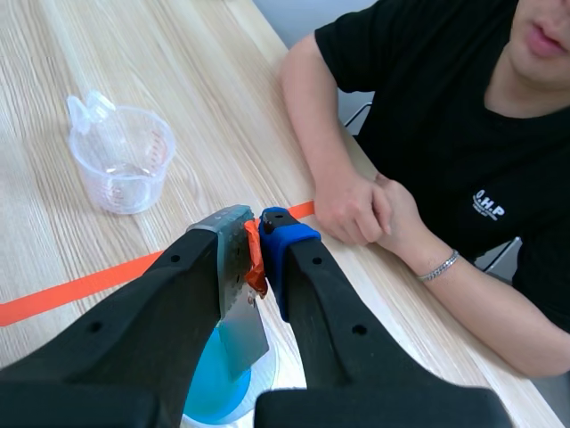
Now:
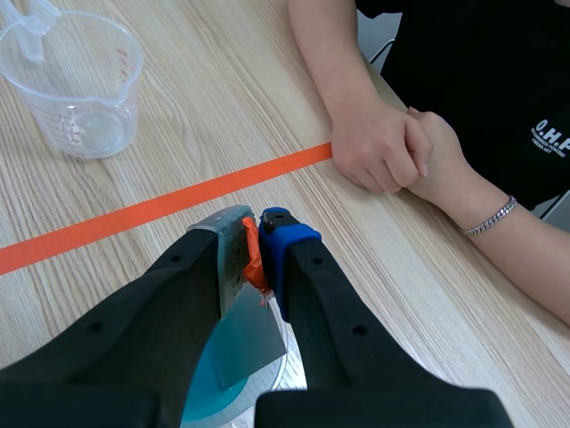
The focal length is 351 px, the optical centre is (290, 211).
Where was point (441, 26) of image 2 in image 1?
[404, 109]
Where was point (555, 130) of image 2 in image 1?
[489, 199]
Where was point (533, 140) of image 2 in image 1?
[474, 205]
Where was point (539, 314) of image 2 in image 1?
[478, 346]
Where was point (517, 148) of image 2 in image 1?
[464, 209]
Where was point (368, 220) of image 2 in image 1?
[341, 267]
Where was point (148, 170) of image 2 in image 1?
[168, 223]
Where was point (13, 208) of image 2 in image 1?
[65, 253]
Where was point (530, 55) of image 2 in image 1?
[469, 140]
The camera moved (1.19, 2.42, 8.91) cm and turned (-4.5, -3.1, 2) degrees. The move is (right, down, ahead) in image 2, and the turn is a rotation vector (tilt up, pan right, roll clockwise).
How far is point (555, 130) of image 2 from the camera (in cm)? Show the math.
Match in image 1: (489, 199)
Lens distortion: small
Without the rotation = (489, 199) rotated by (4.5, 3.1, -2) degrees = (515, 163)
Shift in x = 515 - 555 = -40 px
Pixels from centre = 515 - 290 = 225 px
Depth = (focal length * move right - pixels from centre * move ahead) / shift = (351 * 1.19 - 225 * 8.91) / (-40) = (417.69 - 2004.75) / (-40) = -1587.06 / (-40) = 39.7 cm
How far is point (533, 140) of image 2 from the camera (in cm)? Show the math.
Match in image 1: (474, 205)
Lens distortion: small
Without the rotation = (474, 205) rotated by (4.5, 3.1, -2) degrees = (499, 170)
Shift in x = 499 - 533 = -34 px
Pixels from centre = 499 - 290 = 209 px
Depth = (focal length * move right - pixels from centre * move ahead) / shift = (351 * 1.19 - 209 * 8.91) / (-34) = (417.69 - 1862.19) / (-34) = -1444.5 / (-34) = 42.5 cm
